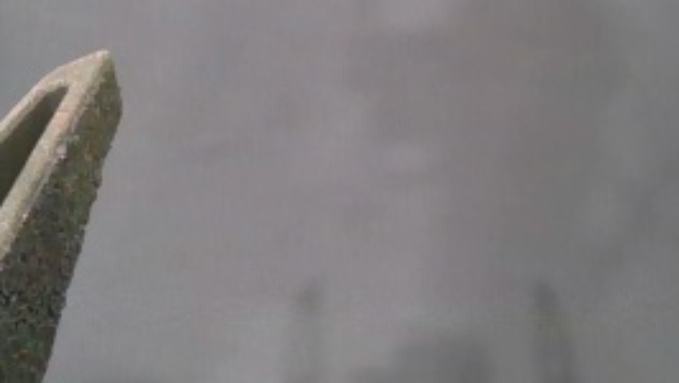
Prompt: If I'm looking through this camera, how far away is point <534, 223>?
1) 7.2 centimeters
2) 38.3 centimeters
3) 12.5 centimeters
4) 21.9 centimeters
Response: 2) 38.3 centimeters

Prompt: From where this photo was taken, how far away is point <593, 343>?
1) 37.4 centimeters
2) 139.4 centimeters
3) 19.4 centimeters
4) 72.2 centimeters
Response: 1) 37.4 centimeters

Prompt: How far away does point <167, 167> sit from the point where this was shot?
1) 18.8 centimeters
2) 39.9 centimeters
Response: 2) 39.9 centimeters

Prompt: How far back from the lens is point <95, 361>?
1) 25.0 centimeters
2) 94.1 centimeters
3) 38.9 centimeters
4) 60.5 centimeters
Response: 3) 38.9 centimeters

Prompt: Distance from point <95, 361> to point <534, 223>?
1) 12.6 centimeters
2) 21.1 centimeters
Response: 2) 21.1 centimeters

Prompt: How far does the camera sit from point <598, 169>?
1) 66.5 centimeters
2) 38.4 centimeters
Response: 2) 38.4 centimeters

